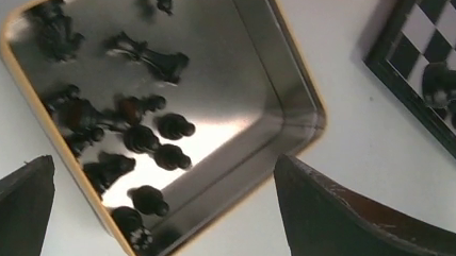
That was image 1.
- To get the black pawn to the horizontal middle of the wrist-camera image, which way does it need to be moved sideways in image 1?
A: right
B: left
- A
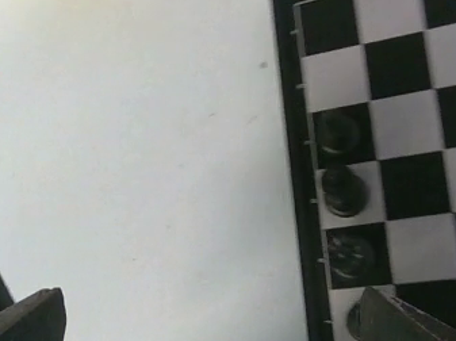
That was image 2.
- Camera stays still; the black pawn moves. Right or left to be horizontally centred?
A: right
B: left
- B
